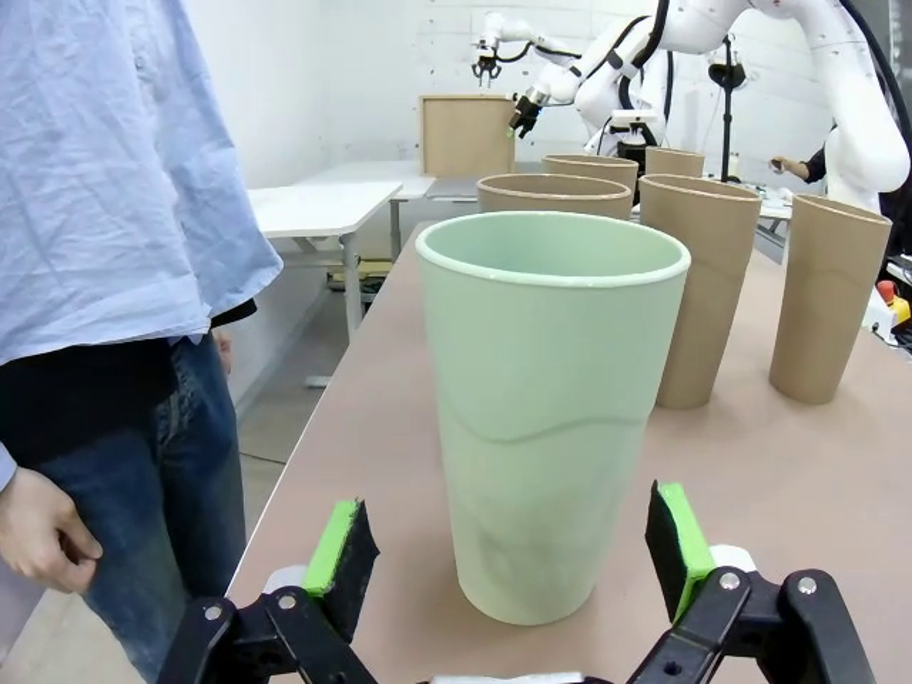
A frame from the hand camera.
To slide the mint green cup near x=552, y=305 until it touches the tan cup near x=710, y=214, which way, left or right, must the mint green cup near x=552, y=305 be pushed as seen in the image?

Right

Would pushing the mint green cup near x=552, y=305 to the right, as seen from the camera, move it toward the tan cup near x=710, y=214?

Yes

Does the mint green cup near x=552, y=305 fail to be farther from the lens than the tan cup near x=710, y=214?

Yes

